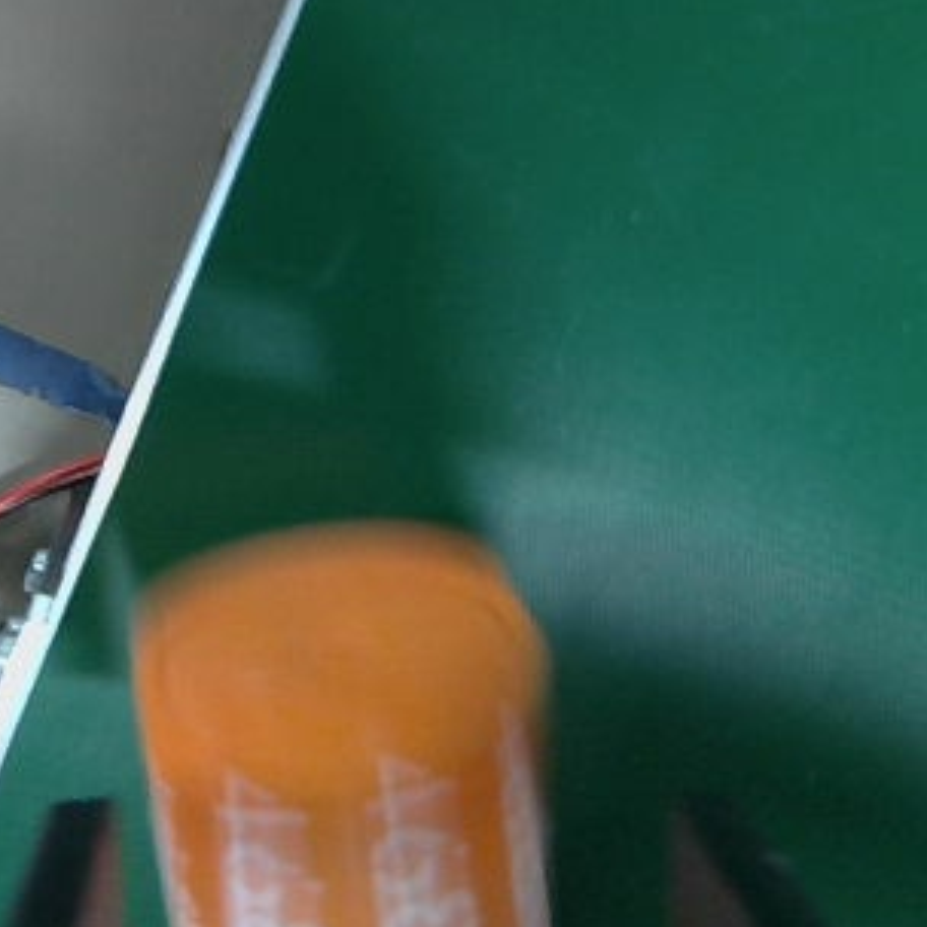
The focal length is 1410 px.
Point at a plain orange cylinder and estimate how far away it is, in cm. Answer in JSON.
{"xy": [340, 678], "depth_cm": 17.1}
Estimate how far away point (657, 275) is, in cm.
19.1
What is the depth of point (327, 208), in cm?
18.6
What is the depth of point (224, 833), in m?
0.165
